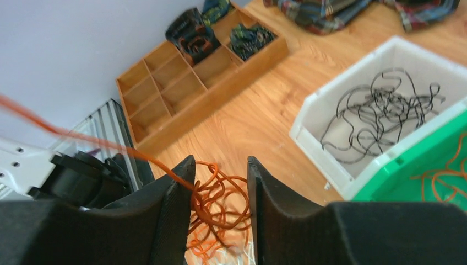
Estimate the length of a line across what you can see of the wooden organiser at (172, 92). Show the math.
Actual size ≈ 34.2 cm
Opposite edges: (127, 123), (261, 22)
Size in the image = √((261 − 127)² + (123 − 22)²) = 168 px
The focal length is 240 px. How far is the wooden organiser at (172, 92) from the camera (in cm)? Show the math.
Distance = focal length × actual size / size in the image = 240 × 34.2 / 168 = 48.9 cm
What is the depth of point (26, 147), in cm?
30.9
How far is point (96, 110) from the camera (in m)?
0.652
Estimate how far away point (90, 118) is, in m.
0.643
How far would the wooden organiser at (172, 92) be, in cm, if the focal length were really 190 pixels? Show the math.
Distance = focal length × actual size / size in the image = 190 × 34.2 / 168 = 38.7 cm
